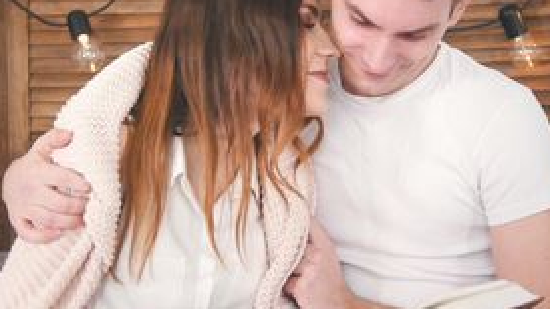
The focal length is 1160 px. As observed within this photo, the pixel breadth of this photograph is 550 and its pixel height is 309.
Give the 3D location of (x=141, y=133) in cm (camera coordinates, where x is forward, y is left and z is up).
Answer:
(159, 18, 3)

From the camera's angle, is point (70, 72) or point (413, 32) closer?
point (413, 32)

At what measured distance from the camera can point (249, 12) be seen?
1578 mm

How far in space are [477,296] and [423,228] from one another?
0.49m

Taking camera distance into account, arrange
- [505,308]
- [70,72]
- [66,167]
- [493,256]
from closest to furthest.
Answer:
[505,308] → [66,167] → [493,256] → [70,72]

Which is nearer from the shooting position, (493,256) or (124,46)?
(493,256)

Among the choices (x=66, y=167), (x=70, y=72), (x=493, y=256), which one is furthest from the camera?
(x=70, y=72)

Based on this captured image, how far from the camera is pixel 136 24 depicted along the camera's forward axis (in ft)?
9.67

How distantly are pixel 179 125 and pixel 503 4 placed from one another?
1449 mm

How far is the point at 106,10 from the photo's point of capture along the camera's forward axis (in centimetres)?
295

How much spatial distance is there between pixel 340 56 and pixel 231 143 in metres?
0.29

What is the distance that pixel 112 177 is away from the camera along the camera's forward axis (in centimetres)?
150

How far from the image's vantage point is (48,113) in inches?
116

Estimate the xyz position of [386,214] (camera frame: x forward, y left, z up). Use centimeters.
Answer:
(180, -17, -9)

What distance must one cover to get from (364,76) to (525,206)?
0.32 metres

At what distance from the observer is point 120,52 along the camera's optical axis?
2949 millimetres

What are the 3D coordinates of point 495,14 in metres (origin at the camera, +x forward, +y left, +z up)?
(2.88, -0.55, 0.35)

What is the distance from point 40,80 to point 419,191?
1456 millimetres

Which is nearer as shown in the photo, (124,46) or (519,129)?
(519,129)

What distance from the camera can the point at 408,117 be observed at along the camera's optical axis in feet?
5.95

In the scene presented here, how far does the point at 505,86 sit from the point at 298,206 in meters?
0.42

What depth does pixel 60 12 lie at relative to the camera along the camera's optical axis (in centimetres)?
295

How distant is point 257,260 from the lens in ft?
5.31
